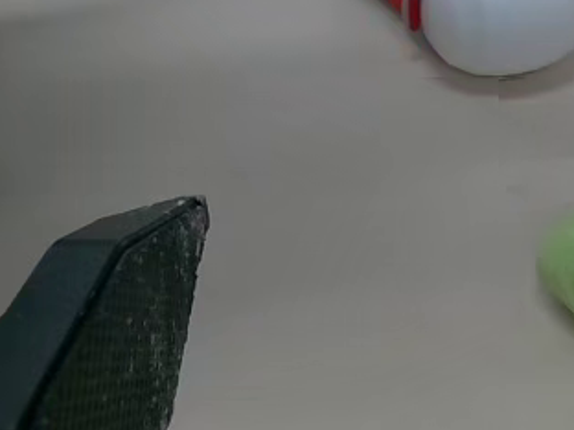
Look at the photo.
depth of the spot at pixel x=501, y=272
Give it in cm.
roughly 20.9 centimetres
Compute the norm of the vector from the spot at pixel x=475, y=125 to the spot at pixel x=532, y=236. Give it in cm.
roughly 5.4 centimetres
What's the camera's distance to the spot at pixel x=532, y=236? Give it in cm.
roughly 21.8 centimetres
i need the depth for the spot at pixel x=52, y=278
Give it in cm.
roughly 7.4 centimetres
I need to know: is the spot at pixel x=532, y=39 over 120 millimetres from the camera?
yep
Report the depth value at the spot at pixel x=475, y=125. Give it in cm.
roughly 25.5 centimetres
